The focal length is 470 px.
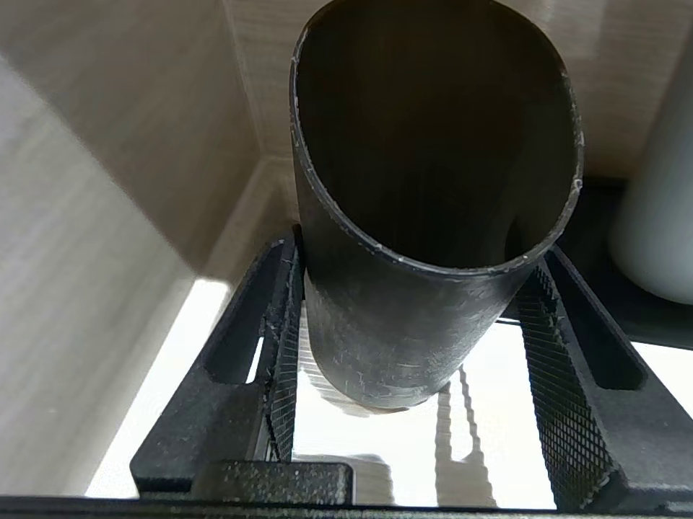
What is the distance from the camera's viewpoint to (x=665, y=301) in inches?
7.72

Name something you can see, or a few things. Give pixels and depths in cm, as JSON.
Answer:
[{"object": "dark grey cup", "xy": [413, 303], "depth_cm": 7.7}]

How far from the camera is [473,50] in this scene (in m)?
0.094

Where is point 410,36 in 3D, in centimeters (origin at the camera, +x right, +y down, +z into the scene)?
(1.3, -4.5, 9.5)

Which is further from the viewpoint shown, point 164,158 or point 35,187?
point 164,158

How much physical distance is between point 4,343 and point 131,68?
0.105 m

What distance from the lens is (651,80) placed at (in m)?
0.219

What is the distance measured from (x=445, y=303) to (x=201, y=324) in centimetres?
18.5

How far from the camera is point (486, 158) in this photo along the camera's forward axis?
0.107m

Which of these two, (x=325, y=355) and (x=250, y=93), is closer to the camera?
(x=325, y=355)

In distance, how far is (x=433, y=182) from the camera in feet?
0.404

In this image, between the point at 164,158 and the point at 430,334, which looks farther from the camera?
the point at 164,158

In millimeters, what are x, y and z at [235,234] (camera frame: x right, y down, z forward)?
(-63, -14, 272)

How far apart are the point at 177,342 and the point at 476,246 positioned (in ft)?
0.532

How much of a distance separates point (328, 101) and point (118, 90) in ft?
0.366

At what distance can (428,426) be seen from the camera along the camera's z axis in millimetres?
169

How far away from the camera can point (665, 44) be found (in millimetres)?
206

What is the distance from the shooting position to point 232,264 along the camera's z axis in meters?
0.261
